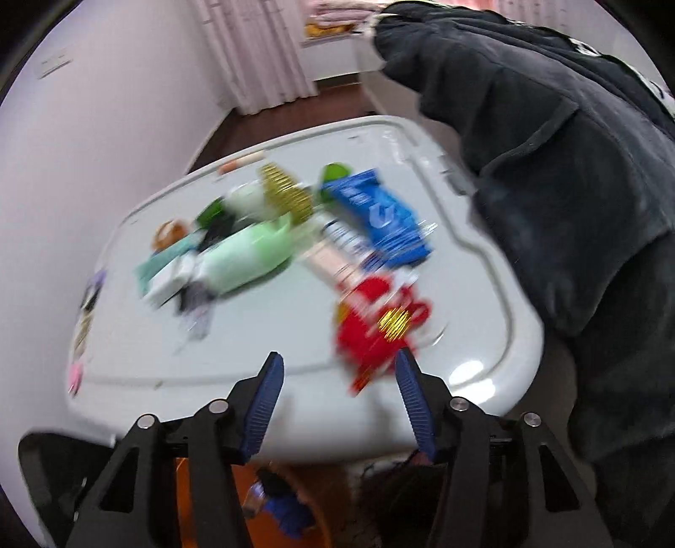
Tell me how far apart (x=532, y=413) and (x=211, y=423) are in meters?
0.105

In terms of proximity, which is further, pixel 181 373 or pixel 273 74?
pixel 273 74

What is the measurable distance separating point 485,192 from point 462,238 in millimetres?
50

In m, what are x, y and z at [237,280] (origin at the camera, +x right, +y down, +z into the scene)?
(-0.094, -0.011, 0.225)

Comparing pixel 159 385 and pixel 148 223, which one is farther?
pixel 148 223

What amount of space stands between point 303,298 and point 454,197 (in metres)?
0.182

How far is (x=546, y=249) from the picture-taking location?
15.8 centimetres

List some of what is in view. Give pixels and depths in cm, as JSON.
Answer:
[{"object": "mint bottle", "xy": [245, 253], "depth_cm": 21.4}, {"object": "white table", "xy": [253, 350], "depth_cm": 20.8}, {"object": "red knitted ornament", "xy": [371, 321], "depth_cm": 15.7}, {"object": "blue packet", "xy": [380, 215], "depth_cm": 21.3}]

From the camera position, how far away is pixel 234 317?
22.9 cm

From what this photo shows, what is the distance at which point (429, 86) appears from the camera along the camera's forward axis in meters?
0.281

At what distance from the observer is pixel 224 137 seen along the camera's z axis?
1.377 metres

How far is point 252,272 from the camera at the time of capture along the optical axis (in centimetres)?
22.4

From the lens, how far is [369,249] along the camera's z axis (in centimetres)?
22.0

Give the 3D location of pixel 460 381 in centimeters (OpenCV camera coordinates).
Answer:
(8.5, 6.3, 16.3)

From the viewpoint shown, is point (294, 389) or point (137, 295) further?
point (137, 295)

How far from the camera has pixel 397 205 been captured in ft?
0.719

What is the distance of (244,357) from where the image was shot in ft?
0.678
